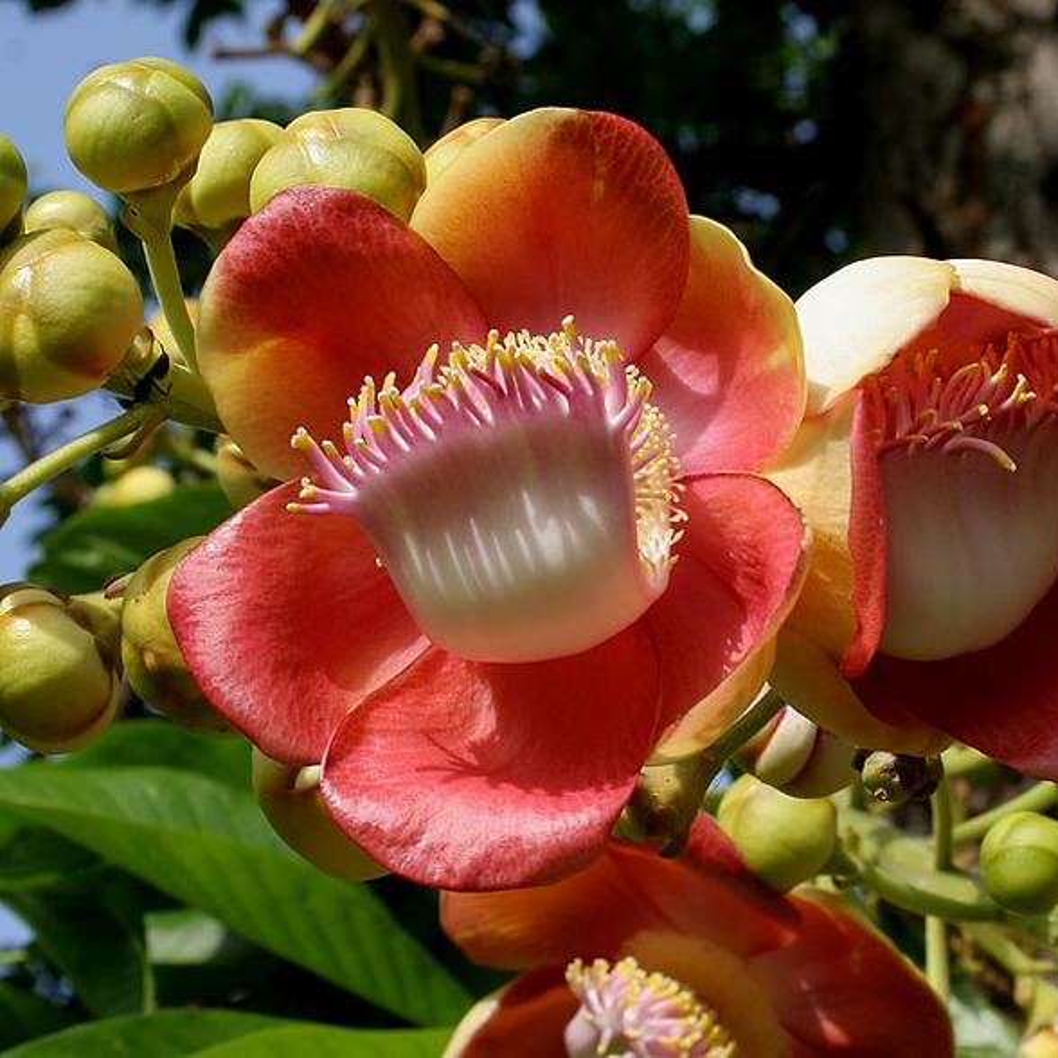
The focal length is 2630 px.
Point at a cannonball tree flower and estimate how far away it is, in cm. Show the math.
Pixel: (493, 493)
Edges: (434, 882), (558, 110)
Apparent size = √((558 − 434)² + (882 − 110)²) = 782 px
Actual size ≈ 9.4 cm
Distance from the camera = focal length × actual size / apparent size = 2630 × 9.4 / 782 = 31.6 cm
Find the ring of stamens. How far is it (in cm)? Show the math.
Pixel: (510, 490)
Edges: (294, 447), (675, 522)
Apparent size = √((675 − 294)² + (522 − 447)²) = 388 px
Actual size ≈ 4.5 cm
Distance from the camera = focal length × actual size / apparent size = 2630 × 4.5 / 388 = 30.5 cm
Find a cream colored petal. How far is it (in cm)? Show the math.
Pixel: (824, 522)
Edges: (819, 416), (833, 657)
Apparent size = √((833 − 819)² + (657 − 416)²) = 241 px
Actual size ≈ 2.8 cm
Distance from the camera = focal length × actual size / apparent size = 2630 × 2.8 / 241 = 30.6 cm
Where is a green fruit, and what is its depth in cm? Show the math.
Pixel: (1028, 862)
Edges: (1013, 814), (1044, 913)
Apparent size = √((1044 − 1013)² + (913 − 814)²) = 104 px
Actual size ≈ 1.5 cm
Distance from the camera = focal length × actual size / apparent size = 2630 × 1.5 / 104 = 37.9 cm
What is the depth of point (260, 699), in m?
0.31
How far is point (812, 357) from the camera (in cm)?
31.8
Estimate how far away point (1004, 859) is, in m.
0.37
